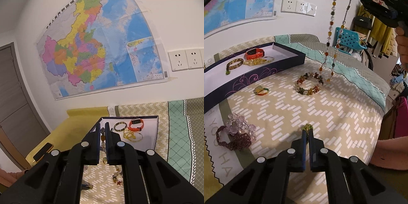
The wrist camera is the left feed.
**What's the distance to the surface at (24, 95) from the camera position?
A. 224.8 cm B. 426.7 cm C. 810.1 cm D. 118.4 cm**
D.

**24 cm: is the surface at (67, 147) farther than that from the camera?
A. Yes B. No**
A.

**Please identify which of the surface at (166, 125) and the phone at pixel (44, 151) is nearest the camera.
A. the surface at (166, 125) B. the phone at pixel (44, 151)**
A.

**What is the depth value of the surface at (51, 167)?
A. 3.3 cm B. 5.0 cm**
B.

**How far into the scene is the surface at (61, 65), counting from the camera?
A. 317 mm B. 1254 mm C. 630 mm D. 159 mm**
C.

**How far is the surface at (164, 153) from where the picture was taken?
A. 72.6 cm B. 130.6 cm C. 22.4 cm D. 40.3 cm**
C.

